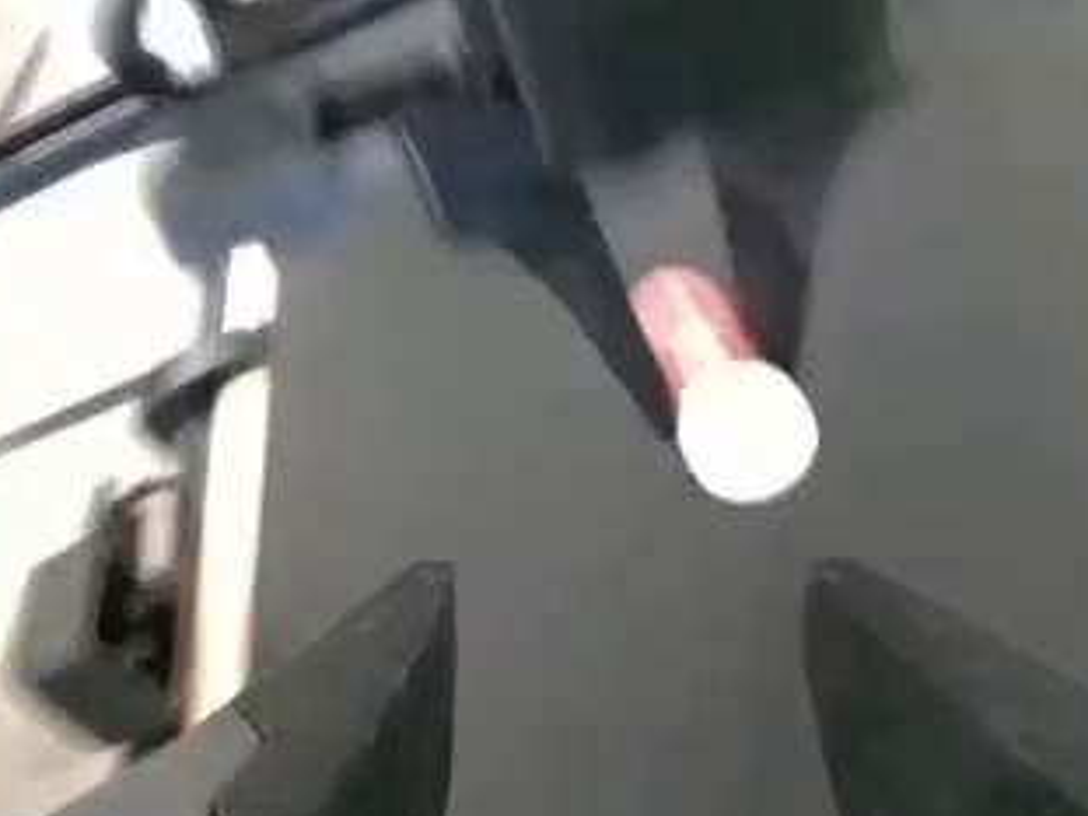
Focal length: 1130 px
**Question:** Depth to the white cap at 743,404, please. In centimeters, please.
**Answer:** 23.6 cm

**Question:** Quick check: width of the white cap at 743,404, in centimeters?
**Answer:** 2.8 cm

